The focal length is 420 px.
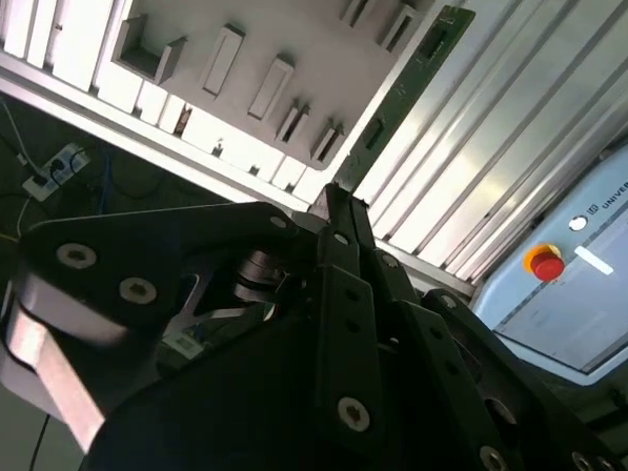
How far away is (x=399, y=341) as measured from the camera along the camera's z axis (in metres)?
0.099

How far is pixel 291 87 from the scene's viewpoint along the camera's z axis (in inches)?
14.28

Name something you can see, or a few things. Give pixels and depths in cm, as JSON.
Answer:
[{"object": "teach pendant", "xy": [599, 271], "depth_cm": 44.4}, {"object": "grey tray", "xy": [284, 18], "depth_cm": 33.4}]

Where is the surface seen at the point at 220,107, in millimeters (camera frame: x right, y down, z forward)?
(-84, -114, 372)

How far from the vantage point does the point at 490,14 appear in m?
0.341

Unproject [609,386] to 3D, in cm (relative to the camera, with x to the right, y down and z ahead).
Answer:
(131.4, 67.1, 183.4)

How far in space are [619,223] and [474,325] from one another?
1.278ft

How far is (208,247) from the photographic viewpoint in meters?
0.095

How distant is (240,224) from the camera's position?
0.108 meters

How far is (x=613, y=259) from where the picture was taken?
0.434 meters

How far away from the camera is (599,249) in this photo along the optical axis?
42.7 centimetres

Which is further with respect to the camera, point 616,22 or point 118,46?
point 616,22

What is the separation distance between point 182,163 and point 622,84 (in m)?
0.412

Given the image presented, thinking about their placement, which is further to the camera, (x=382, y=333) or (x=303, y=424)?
(x=382, y=333)

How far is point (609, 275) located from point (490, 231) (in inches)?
5.38

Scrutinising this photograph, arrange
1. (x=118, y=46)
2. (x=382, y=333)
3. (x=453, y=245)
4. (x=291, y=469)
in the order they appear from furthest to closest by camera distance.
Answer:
(x=453, y=245) > (x=118, y=46) > (x=382, y=333) > (x=291, y=469)

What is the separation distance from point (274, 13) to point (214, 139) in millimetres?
125

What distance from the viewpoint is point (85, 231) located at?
8.0 cm
